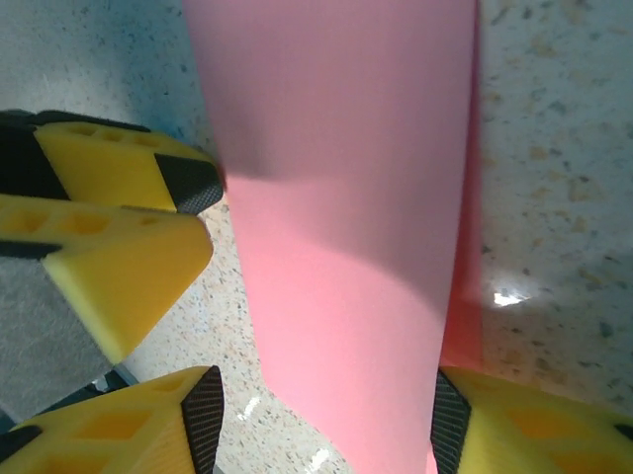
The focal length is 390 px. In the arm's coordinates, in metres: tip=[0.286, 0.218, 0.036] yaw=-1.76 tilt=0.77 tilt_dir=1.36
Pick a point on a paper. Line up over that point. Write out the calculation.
Paper: pixel (337, 99)
Where the gripper would land: (392, 329)
Gap right in the picture ~ -0.021 m
Gap up in the picture ~ 0.062 m
Picture right, in the arm's axes = (cos(yaw), sin(yaw)) = (cos(-1.76), sin(-1.76)) = (-0.188, -0.982)
Picture up, in the arm's axes = (-sin(yaw), cos(yaw)) = (0.982, -0.188)
Move = gap right * picture right + gap up * picture up = -0.021 * (-0.188, -0.982) + 0.062 * (0.982, -0.188) = (0.065, 0.009) m
New position = tip + move = (0.286, 0.218) + (0.065, 0.009) = (0.351, 0.227) m
Distance to move = sqrt(0.065**2 + 0.009**2) = 0.066 m
Already lined up (within 0.02 m)? 0.066 >= 0.02, so no
